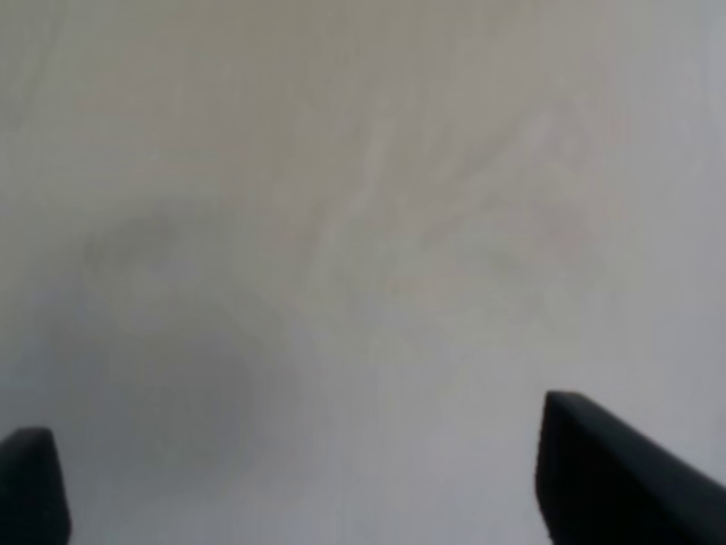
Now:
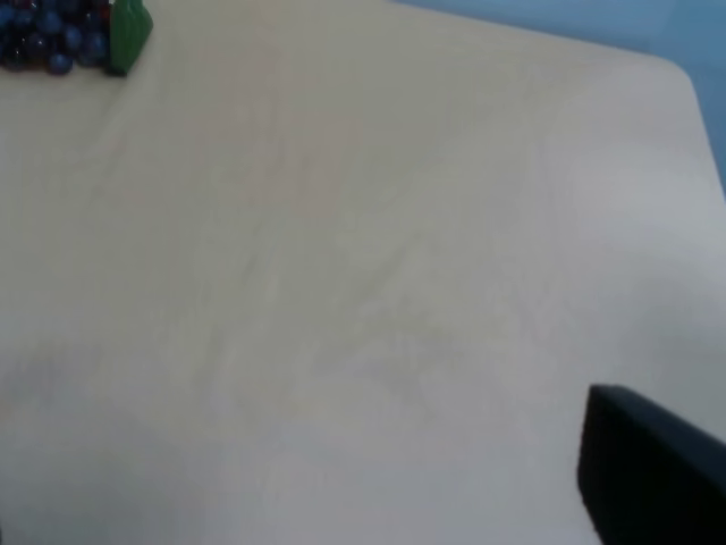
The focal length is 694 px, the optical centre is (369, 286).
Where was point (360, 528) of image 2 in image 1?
[448, 401]
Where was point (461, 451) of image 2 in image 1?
[559, 329]
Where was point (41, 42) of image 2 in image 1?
out of view
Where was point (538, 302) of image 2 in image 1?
[662, 168]
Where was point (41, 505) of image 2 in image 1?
[143, 362]
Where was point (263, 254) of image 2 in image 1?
[356, 112]
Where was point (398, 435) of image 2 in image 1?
[492, 310]
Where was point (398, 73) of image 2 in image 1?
out of view
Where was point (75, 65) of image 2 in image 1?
out of view
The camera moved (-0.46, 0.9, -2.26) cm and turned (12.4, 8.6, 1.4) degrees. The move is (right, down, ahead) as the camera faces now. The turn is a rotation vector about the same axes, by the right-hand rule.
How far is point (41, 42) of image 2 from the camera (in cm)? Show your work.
Match in image 1: out of view, so can't triangulate
Estimated depth ≈ 46.6 cm
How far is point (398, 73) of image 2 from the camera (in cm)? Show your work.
Match in image 1: out of view, so can't triangulate
Estimated depth ≈ 54.1 cm
